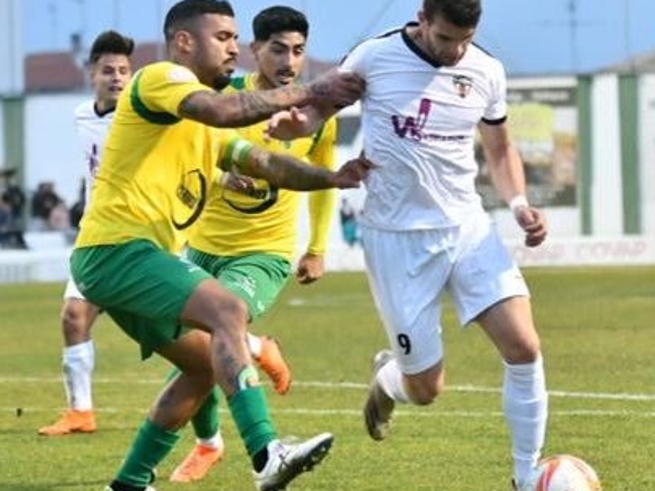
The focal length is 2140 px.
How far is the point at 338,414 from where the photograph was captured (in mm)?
14669

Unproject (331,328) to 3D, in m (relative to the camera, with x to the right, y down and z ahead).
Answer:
(0.05, 0.99, 25.56)

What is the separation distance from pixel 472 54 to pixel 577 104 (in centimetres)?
4627

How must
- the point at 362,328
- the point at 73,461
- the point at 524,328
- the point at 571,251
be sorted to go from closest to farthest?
the point at 524,328 → the point at 73,461 → the point at 362,328 → the point at 571,251

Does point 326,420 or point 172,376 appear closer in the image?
point 172,376

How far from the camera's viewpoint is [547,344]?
21.1 m

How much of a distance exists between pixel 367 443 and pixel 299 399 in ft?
11.2

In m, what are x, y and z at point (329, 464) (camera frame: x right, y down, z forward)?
(0.01, 1.18, 11.53)

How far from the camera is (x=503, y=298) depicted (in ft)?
30.7

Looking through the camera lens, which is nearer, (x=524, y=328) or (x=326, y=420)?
(x=524, y=328)

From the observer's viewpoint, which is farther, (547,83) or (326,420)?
(547,83)

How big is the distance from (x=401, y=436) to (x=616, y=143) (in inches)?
1712

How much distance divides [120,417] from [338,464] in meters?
3.77

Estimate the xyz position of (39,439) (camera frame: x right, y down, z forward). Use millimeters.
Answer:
(-1803, 1219, 13440)

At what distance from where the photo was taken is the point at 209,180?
380 inches

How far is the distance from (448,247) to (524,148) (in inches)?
1786

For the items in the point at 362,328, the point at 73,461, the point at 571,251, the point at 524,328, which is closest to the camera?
the point at 524,328

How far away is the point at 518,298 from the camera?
9385 mm

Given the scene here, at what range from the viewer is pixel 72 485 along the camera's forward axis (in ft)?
36.1

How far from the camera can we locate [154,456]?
9.69 m

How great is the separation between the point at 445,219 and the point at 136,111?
148 centimetres

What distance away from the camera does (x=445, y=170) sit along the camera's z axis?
964 cm

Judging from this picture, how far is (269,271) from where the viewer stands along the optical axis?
36.8ft
